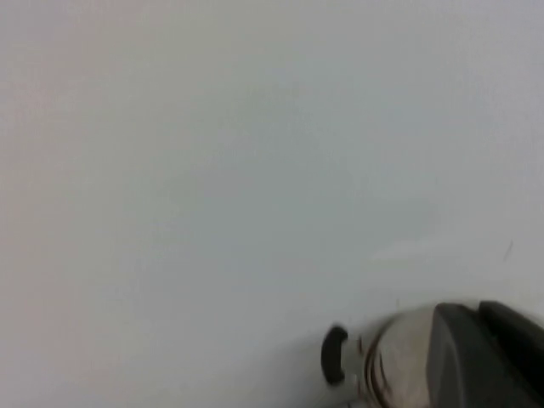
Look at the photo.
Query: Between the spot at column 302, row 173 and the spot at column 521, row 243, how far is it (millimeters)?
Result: approx. 267 millimeters
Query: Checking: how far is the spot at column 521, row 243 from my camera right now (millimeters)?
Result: approx. 573 millimeters
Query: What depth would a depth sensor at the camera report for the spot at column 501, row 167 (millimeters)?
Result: approx. 535 millimeters
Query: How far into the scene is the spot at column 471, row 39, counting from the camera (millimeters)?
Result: approx. 480 millimeters
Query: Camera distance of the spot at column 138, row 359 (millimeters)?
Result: approx. 551 millimeters
